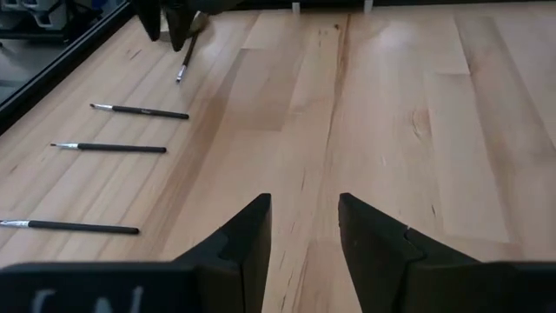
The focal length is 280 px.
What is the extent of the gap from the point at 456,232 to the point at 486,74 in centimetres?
19.5

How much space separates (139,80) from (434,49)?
37.5 cm

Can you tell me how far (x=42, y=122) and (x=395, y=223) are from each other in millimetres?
423

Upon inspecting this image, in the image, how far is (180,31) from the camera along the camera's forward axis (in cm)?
31.8

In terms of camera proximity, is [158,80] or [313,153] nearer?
[313,153]

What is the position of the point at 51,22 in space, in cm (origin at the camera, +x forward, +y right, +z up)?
(223.2, -183.2, 109.6)

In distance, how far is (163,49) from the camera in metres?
0.416

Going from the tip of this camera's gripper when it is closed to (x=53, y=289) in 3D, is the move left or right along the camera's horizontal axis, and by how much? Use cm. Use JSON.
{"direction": "left", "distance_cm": 3.8}

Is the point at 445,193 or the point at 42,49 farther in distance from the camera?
the point at 42,49

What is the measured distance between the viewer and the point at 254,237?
71 millimetres

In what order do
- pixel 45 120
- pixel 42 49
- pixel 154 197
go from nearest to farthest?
pixel 154 197 → pixel 45 120 → pixel 42 49

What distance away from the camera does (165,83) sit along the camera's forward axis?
1.183 ft

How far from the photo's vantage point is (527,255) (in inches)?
7.19

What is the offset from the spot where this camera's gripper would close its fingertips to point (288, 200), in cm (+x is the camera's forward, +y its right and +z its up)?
(12.2, -0.3, -1.5)

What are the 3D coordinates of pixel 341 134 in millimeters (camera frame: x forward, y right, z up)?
(268, 59, 23)

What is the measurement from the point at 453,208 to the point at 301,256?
11.9 centimetres

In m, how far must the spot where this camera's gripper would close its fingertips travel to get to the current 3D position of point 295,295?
0.104

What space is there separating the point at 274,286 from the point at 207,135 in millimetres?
166

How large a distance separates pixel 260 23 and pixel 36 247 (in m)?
0.385

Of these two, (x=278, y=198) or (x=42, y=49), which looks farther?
(x=42, y=49)

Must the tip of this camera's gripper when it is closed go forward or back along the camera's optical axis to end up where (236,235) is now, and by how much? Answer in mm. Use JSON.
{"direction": "back", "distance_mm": 39}

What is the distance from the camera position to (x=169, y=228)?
0.751ft

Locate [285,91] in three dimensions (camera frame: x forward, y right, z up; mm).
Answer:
(318, 6, 76)

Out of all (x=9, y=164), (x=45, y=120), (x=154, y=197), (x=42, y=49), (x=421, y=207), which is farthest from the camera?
(x=42, y=49)

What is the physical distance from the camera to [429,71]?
30.8cm

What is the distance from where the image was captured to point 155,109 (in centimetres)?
32.3

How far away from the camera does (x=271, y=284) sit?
0.192 metres
